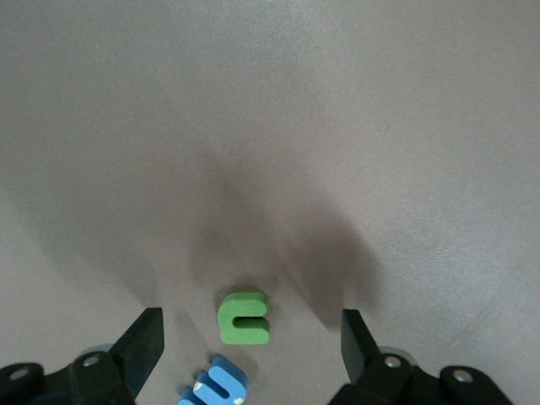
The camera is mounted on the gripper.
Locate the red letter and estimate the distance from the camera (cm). no red letter in view
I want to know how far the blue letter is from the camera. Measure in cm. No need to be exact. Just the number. 17
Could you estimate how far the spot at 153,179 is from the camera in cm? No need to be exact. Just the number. 15
